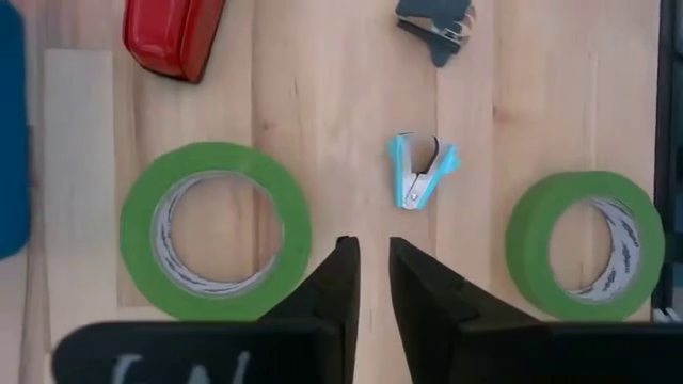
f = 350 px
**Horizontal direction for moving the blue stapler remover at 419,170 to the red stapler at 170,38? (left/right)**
left

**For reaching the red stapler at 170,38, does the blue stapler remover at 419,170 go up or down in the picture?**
up

